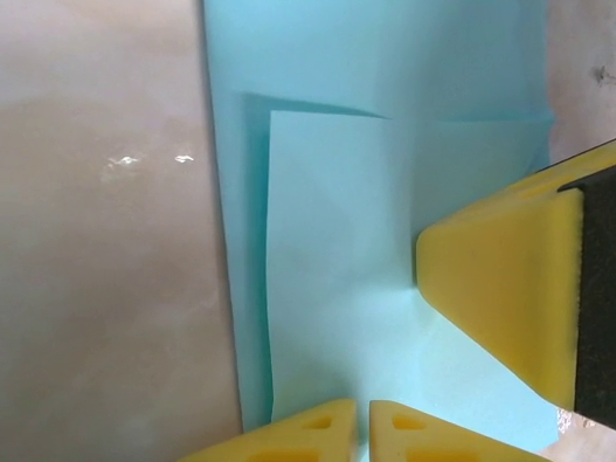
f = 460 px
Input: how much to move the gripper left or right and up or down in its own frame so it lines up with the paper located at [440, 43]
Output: 0.6 in right and 2.7 in up
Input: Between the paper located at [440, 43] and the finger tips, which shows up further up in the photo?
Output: the paper located at [440, 43]
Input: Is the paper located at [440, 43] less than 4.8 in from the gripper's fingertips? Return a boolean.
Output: true
